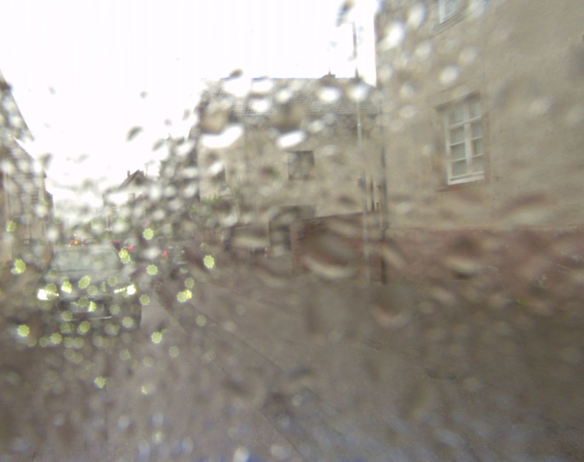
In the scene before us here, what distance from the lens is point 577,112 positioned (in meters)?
7.41

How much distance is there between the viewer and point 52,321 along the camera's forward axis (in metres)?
6.14

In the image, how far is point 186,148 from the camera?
95.0 ft

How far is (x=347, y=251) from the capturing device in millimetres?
12742

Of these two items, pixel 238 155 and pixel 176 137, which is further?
pixel 176 137

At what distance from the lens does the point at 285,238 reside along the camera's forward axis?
22.1 metres

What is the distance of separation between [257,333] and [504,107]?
5170 mm

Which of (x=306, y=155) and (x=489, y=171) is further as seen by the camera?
(x=306, y=155)

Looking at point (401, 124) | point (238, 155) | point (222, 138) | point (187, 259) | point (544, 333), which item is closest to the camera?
point (544, 333)

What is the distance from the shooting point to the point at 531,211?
8.11 meters

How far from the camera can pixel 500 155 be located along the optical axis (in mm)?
8483

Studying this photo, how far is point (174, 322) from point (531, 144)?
6.34m

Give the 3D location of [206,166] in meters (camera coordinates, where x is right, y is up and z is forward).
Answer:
(-5.24, 3.82, 26.64)

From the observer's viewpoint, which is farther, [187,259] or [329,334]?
[187,259]

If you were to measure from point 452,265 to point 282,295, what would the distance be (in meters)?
3.53

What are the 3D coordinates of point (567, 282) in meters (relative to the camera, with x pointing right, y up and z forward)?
(3.49, -0.72, 7.56)

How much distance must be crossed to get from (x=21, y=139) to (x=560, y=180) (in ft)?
41.8

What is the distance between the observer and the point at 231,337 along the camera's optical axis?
7.25m

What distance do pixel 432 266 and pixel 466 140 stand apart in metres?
2.38

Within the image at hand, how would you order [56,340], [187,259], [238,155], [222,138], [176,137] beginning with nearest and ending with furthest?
[56,340], [187,259], [238,155], [222,138], [176,137]

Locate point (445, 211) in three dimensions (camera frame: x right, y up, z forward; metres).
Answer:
(2.60, 0.35, 9.70)

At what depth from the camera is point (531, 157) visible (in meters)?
8.04

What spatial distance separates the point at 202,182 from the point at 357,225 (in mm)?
17136
